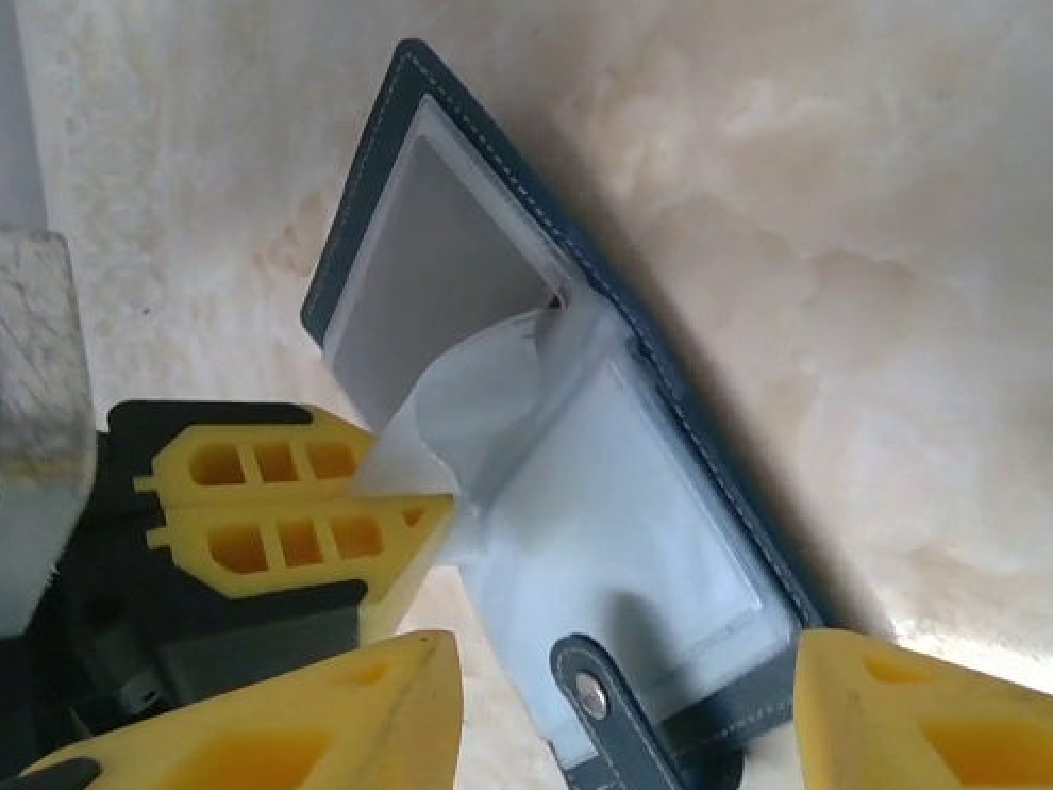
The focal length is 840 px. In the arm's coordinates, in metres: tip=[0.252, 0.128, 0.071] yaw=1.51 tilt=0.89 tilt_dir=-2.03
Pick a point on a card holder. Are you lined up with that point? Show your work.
Card holder: at (645, 601)
Going straight down, the gripper lands at: (914, 537)
Offset right in the image ~ -0.052 m
Offset up in the image ~ -0.026 m
Image right, in the arm's axes = (cos(yaw), sin(yaw)) = (cos(1.51), sin(1.51)) = (0.061, 0.998)
Image up, in the arm's axes = (-sin(yaw), cos(yaw)) = (-0.998, 0.061)
Move = offset right * image right + offset up * image up = -0.052 * (0.061, 0.998) + (-0.026) * (-0.998, 0.061) = (0.023, -0.053) m
New position = tip + move = (0.252, 0.128) + (0.023, -0.053) = (0.275, 0.075) m
Length of the move = sqrt(0.023**2 + (-0.053)**2) = 0.058 m
Lined up (within 0.02 m)? 0.058 >= 0.02, so no
